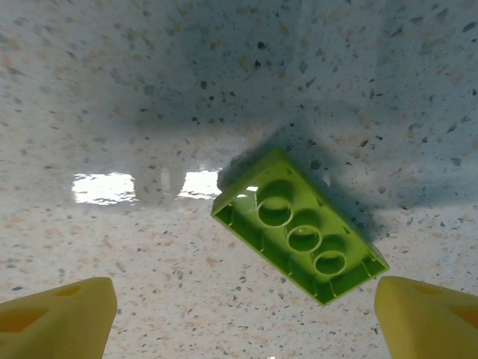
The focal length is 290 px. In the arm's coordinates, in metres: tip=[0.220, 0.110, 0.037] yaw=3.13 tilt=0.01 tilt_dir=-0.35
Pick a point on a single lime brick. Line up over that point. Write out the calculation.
Single lime brick: pixel (299, 235)
Where the gripper would land: (244, 234)
Offset right in the image ≈ 0.020 m
Offset up in the image ≈ 0.005 m
Image right, in the arm's axes = (cos(yaw), sin(yaw)) = (cos(3.13), sin(3.13)) = (-1.000, 0.012)
Image up, in the arm's axes = (-sin(yaw), cos(yaw)) = (-0.012, -1.000)
Move = offset right × image right + offset up × image up = 0.020 × (-1.000, 0.012) + 0.005 × (-0.012, -1.000) = (-0.020, -0.005) m
Goal = tip + move = (0.220, 0.110) + (-0.020, -0.005) = (0.200, 0.105) m
Length of the move = √((-0.020)² + (-0.005)²) = 0.021 m
Already lined up (within 0.02 m)? 0.021 ≥ 0.02, so no
